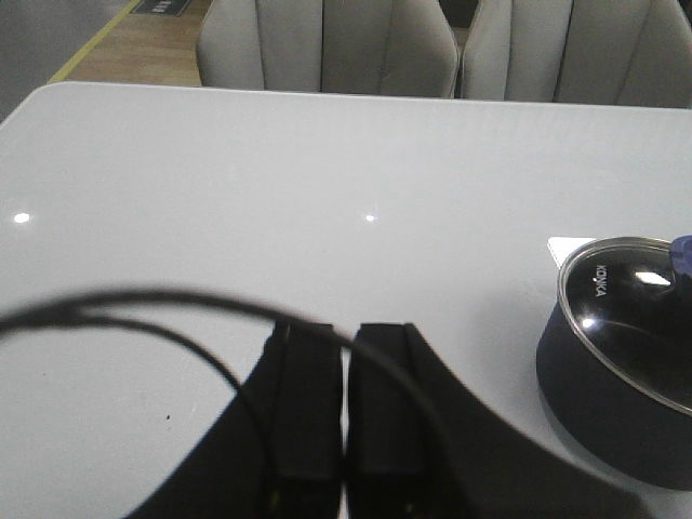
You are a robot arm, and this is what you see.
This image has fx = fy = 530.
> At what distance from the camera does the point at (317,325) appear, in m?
0.102 m
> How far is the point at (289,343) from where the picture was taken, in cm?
10.6 cm
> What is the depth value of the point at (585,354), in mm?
348 mm
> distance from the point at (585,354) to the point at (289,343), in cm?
29.8 cm
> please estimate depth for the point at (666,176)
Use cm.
70.3 cm
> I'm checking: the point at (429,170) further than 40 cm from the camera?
Yes
